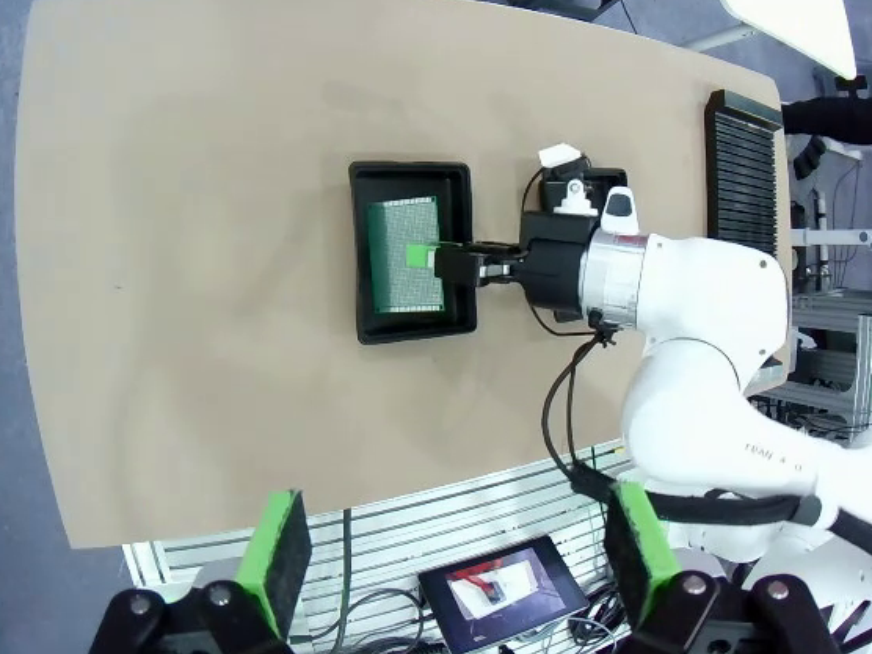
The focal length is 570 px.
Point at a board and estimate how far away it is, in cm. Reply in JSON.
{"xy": [405, 234], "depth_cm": 62.0}
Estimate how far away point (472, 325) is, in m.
0.64
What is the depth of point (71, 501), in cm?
48.4
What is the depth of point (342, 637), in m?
0.73
